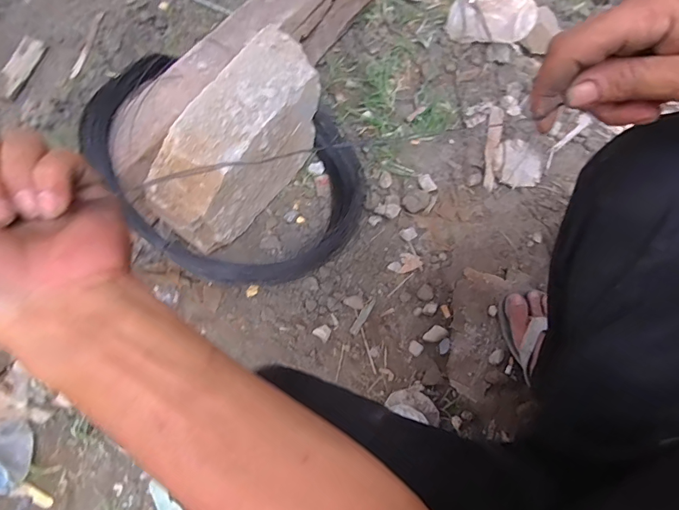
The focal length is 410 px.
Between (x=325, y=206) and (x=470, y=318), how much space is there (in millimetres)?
298

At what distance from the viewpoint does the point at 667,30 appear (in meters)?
0.194

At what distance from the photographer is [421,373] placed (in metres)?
0.623

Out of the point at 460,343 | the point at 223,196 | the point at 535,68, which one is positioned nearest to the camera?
the point at 223,196

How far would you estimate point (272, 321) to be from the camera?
648mm

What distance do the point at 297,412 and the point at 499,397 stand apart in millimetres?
483

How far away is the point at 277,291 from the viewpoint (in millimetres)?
659

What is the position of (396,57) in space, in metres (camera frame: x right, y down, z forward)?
(0.111, -0.383, 0.805)

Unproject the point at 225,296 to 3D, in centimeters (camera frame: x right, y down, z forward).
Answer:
(-18.4, 6.6, 67.0)

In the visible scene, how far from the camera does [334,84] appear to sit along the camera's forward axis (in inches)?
30.79

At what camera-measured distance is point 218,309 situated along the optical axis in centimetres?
66.0

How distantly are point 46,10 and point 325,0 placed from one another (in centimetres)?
61.6

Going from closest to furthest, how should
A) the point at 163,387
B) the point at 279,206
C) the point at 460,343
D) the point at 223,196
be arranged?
the point at 163,387, the point at 223,196, the point at 460,343, the point at 279,206

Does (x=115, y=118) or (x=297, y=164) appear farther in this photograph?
(x=297, y=164)

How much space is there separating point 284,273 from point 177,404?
0.417m

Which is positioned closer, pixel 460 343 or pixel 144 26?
pixel 460 343

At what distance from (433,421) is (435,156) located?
1.440 ft

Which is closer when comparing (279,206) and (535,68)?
(279,206)

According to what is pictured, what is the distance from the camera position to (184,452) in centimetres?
19.0

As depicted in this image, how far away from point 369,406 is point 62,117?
2.552ft

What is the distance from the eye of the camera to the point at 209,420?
19.7 centimetres

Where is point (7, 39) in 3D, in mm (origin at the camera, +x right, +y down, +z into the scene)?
(-675, -437, 841)

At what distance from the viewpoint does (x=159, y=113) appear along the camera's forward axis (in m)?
0.591
